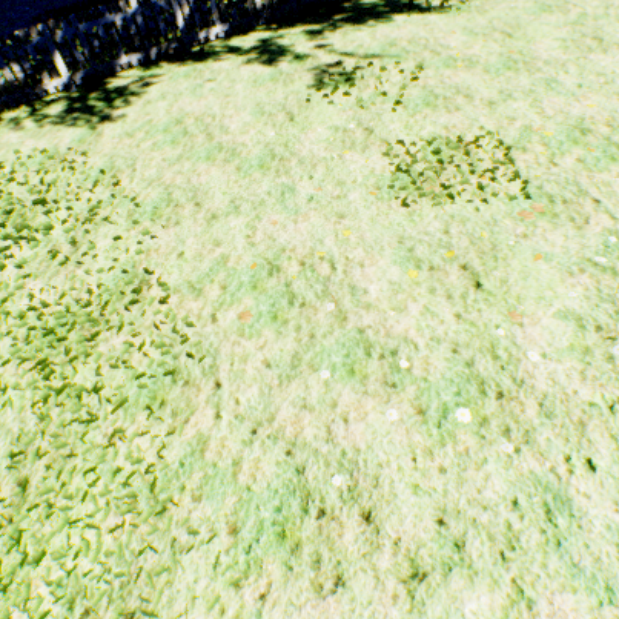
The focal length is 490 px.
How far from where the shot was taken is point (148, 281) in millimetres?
5068

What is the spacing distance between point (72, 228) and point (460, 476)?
5.11m

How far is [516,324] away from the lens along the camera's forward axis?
407 centimetres

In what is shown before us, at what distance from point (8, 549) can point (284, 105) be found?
6.31 m

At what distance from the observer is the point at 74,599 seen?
326 cm

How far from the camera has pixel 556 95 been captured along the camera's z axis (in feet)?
20.4

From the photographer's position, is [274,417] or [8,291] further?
[8,291]

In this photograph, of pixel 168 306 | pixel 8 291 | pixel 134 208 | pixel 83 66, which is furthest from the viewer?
pixel 83 66

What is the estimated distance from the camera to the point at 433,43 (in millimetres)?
7930

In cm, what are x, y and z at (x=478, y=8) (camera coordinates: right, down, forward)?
(320, -571, 869)

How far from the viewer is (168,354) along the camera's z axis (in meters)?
4.40

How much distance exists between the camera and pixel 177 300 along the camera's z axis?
190 inches

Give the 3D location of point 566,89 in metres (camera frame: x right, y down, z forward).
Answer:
(3.39, -2.93, 6.29)

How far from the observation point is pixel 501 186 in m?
5.21

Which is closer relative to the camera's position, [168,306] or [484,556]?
[484,556]

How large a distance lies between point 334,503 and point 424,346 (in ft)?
4.55

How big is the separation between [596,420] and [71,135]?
8130mm

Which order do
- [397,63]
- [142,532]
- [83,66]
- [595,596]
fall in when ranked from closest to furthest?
[595,596], [142,532], [397,63], [83,66]

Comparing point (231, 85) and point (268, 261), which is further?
point (231, 85)

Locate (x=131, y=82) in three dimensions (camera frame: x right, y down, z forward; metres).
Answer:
(-3.52, -4.49, 8.97)

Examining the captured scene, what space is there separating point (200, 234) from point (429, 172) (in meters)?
2.72

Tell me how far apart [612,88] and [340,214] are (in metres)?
4.08

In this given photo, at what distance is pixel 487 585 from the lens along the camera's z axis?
302 centimetres
